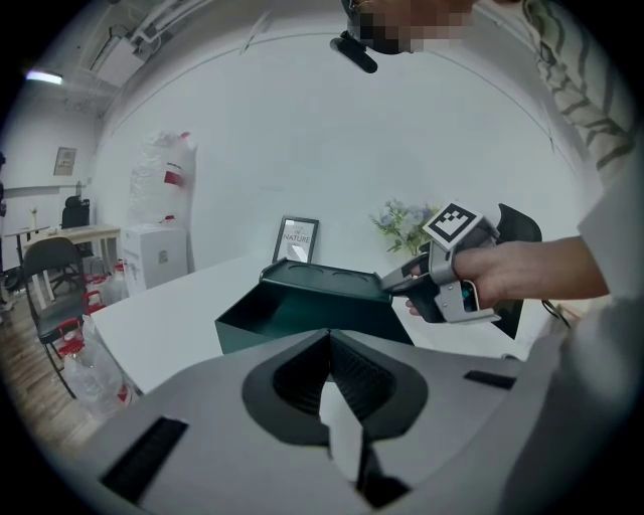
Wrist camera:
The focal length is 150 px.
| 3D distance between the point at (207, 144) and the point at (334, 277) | 37 inches |
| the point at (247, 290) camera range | 13 inches |
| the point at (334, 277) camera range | 13 inches |
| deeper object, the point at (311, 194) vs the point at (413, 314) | The point at (311, 194) |
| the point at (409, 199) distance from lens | 22 inches |
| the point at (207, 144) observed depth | 23 inches |
